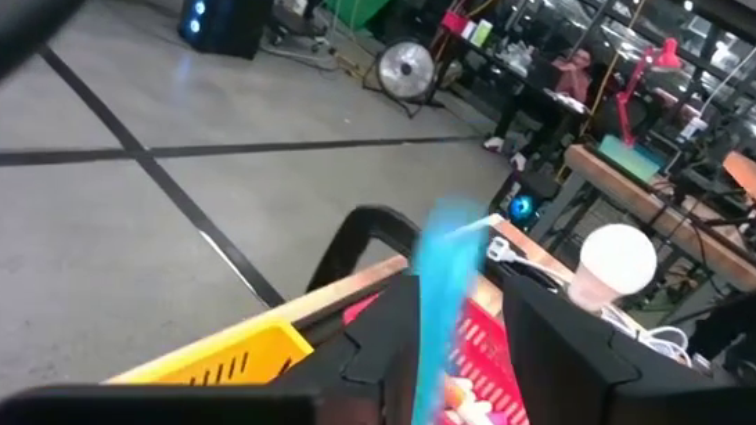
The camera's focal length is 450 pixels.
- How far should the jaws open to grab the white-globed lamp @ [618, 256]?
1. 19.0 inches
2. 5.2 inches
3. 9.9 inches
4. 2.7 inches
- 4. 2.7 inches
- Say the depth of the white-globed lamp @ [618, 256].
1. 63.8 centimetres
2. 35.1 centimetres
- 2. 35.1 centimetres
